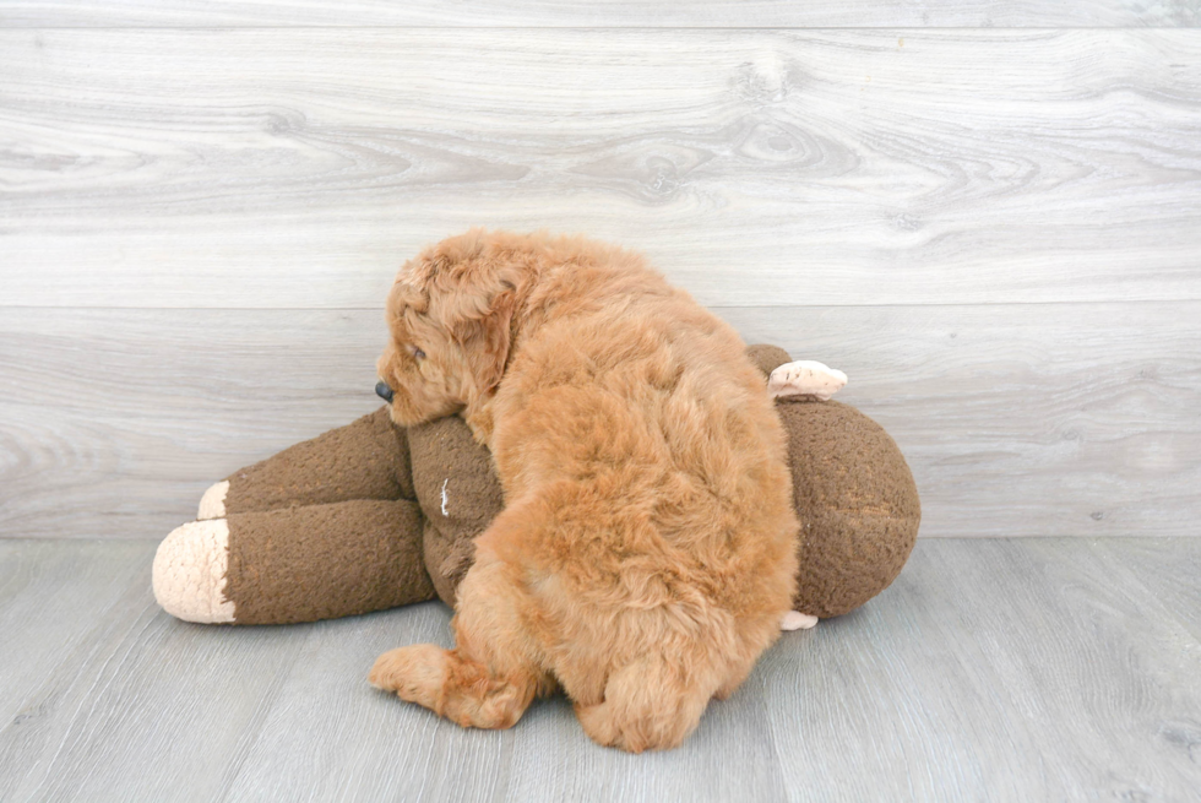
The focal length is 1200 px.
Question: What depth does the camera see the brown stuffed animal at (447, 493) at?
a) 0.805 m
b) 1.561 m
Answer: a

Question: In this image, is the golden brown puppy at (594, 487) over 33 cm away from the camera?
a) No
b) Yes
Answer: b

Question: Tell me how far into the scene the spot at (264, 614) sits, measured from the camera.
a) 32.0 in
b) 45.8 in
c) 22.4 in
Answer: a

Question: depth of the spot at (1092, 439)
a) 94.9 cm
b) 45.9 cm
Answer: a

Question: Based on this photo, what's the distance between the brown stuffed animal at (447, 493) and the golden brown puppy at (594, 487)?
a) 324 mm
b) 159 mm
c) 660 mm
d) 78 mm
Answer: b

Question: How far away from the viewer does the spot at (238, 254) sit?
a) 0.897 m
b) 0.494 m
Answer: a

